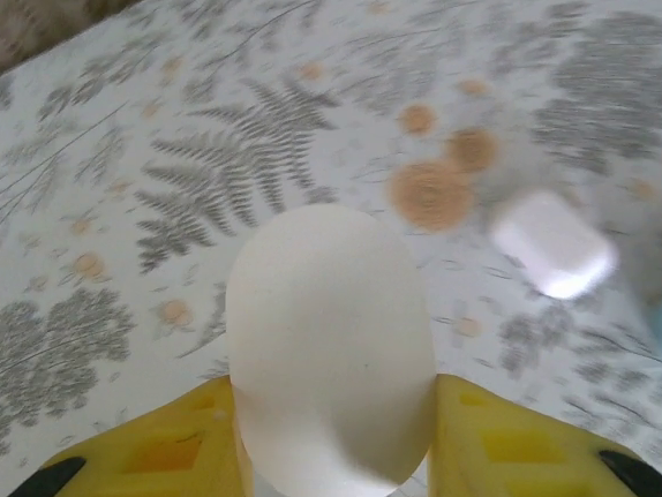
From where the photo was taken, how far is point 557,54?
301mm

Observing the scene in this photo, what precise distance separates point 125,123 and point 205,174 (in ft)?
0.23

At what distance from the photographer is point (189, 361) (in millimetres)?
222

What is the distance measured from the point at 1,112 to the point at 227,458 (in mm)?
332

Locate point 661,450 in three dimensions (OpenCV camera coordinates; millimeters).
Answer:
(146, 89, 197)

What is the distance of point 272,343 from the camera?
0.09m

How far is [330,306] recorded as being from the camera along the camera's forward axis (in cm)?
8.7

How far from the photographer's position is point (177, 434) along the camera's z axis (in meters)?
0.07

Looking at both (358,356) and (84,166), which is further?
(84,166)

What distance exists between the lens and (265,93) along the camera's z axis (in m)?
0.29

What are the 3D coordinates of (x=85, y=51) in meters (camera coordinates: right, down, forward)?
(-0.177, -0.143, 0.320)

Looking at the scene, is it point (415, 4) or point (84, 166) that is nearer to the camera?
point (84, 166)

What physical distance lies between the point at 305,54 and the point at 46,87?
0.590 ft

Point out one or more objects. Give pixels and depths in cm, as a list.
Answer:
- white case [329,344]: 8.5 cm

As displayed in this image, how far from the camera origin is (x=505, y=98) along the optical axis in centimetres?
28.6

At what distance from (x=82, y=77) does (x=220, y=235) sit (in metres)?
0.17

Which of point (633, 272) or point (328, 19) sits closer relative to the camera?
point (633, 272)

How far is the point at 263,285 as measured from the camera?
0.09m
